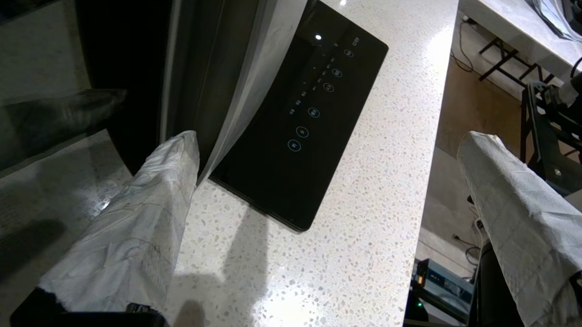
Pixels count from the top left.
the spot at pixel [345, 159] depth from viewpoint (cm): 32.1
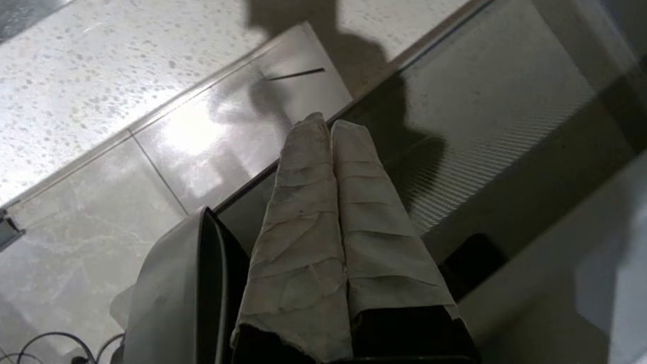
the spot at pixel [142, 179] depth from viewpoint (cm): 116.9
